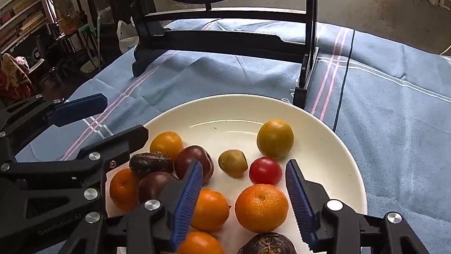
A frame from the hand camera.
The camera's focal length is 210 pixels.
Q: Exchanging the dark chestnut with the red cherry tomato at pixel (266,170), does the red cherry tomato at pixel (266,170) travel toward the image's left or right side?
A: Left
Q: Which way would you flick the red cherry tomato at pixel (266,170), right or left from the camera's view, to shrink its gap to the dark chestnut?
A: Left
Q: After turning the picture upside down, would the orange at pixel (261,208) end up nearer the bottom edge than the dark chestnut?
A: No
